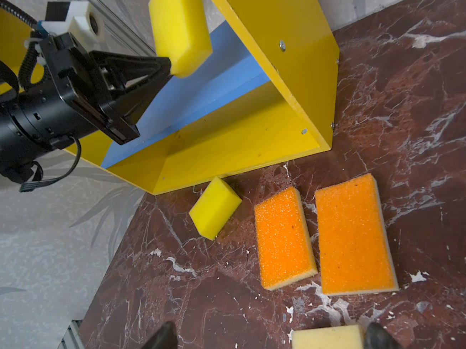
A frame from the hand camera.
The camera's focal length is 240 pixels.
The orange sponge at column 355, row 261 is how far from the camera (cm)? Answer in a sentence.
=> The camera sees the orange sponge at column 355, row 261 at a depth of 23.9 centimeters.
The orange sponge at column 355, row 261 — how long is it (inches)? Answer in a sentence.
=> The object referred to as the orange sponge at column 355, row 261 is roughly 4.5 inches long.
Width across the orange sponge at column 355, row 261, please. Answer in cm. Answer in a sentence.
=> In reality, the orange sponge at column 355, row 261 is 6.9 centimeters wide.
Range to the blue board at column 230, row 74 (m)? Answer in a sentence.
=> The blue board at column 230, row 74 has a depth from the camera of 0.303 meters.
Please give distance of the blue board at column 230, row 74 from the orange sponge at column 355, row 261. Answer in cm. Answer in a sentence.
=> The distance of the blue board at column 230, row 74 from the orange sponge at column 355, row 261 is about 25.3 centimeters.
